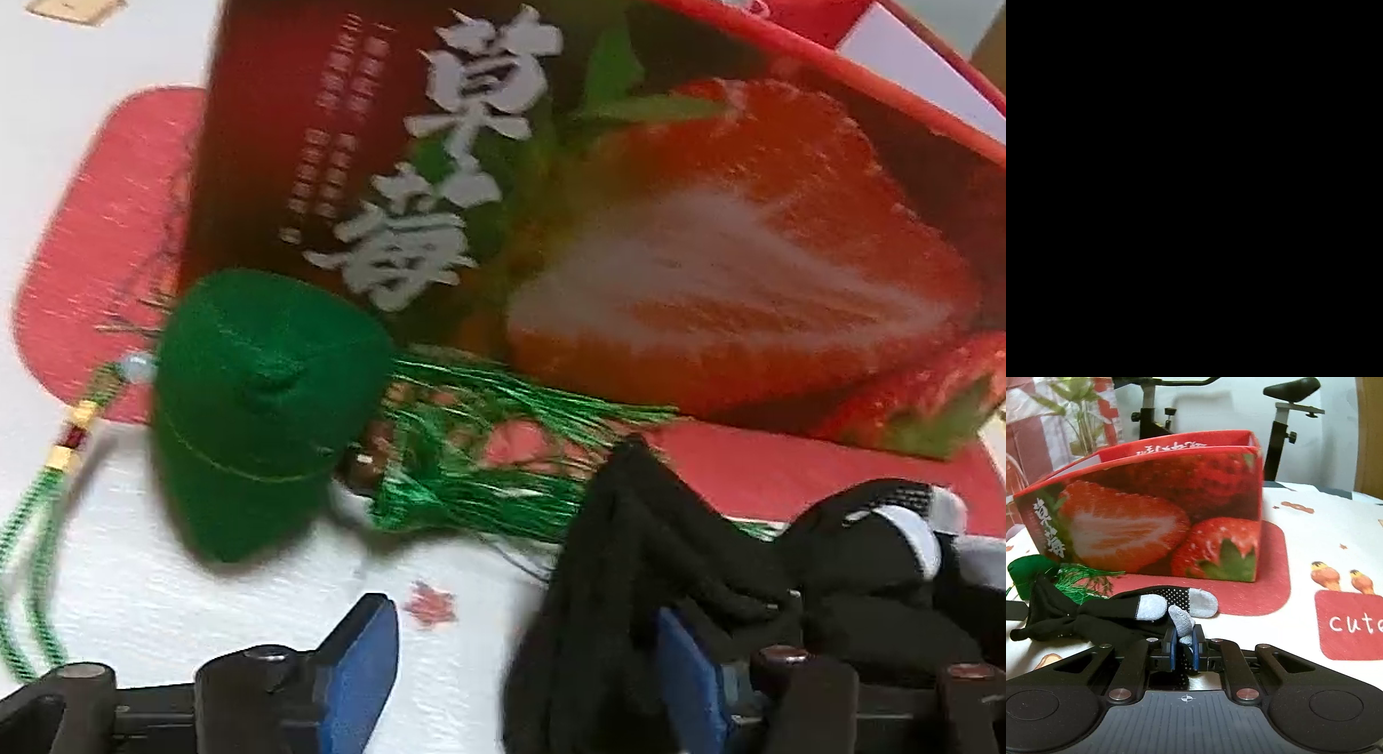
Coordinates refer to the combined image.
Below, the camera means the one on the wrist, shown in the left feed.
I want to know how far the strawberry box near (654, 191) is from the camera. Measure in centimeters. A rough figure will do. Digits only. 21
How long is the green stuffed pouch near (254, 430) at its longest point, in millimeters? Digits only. 61
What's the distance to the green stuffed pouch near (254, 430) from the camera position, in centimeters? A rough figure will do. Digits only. 16
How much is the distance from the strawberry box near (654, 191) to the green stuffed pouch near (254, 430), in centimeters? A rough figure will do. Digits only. 11
